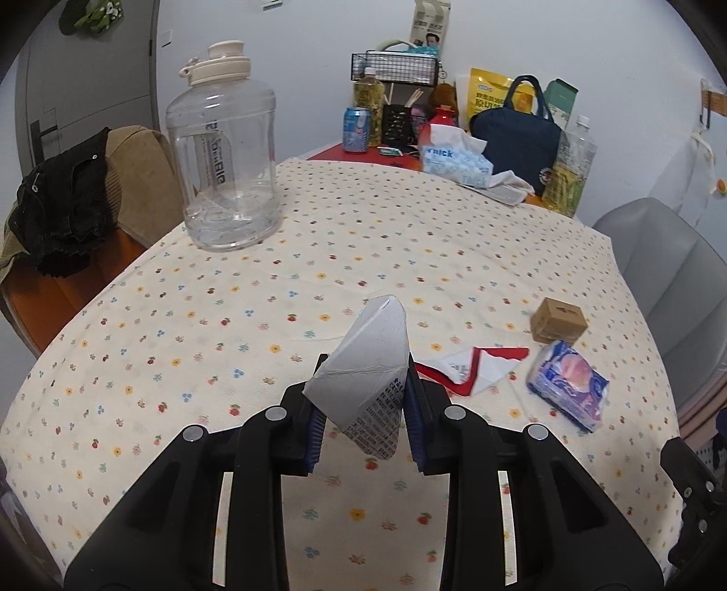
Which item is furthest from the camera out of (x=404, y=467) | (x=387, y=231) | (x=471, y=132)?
(x=471, y=132)

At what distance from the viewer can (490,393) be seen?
17.3 cm

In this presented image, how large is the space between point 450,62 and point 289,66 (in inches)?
22.86

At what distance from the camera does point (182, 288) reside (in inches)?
9.04

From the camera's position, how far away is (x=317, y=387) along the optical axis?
3.21 inches

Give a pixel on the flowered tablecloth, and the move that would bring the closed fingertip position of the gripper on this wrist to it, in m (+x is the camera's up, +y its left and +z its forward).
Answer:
(227, 318), offset (0.012, 0.110, 0.077)

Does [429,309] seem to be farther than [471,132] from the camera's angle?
No

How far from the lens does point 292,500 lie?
0.115 meters

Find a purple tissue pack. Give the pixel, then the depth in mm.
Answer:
[568,387], 154 mm

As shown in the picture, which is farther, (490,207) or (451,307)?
(490,207)

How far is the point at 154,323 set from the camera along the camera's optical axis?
194 mm

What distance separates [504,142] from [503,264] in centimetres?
39.2

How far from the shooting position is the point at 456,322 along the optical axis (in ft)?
0.730

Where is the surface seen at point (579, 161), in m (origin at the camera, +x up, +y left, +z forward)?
(0.261, -0.436, 0.392)

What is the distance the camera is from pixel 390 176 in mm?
478

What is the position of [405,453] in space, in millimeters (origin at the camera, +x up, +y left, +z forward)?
(-94, -25, 142)

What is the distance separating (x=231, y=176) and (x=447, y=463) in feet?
0.932

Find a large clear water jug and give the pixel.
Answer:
[223,150]

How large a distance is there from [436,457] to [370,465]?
9.3 cm

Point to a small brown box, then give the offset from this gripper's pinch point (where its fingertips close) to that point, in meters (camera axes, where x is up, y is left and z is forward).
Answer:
(558, 319), offset (0.011, -0.162, 0.060)

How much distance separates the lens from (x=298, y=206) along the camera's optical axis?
1.197 ft
